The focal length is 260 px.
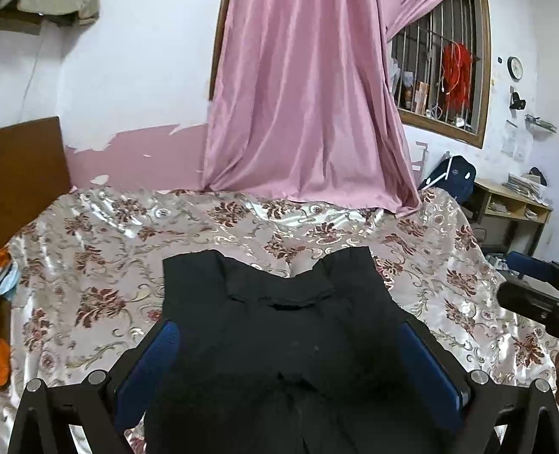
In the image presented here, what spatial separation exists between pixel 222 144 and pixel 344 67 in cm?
67.8

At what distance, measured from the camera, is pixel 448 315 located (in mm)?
500

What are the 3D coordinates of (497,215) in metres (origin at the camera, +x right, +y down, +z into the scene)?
(1.309, -0.098, 1.193)

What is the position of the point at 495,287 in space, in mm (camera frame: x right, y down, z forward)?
(792, 206, 711)

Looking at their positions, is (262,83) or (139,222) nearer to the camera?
(139,222)

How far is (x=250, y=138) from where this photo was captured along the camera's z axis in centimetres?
120.6

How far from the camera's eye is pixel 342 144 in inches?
48.29

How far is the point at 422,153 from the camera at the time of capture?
1386 mm

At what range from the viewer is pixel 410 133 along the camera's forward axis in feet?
4.361

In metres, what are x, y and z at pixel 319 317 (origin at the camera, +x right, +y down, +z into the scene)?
(0.082, 0.184, 0.514)

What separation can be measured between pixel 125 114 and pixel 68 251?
0.784m

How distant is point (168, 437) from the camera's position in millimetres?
239

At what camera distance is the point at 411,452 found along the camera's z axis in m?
0.222

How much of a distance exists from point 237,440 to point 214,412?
5.3cm

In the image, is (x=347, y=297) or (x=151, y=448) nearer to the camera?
(x=151, y=448)

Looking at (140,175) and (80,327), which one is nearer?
(80,327)

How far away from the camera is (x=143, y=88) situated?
3.554ft

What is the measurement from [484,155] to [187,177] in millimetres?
1961

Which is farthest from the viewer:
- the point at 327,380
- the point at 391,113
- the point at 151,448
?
the point at 391,113

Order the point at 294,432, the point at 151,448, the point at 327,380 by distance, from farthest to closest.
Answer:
the point at 327,380
the point at 294,432
the point at 151,448

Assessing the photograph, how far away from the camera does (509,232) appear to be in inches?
68.44

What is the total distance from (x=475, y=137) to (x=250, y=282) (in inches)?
70.31

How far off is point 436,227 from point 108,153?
1.708 metres
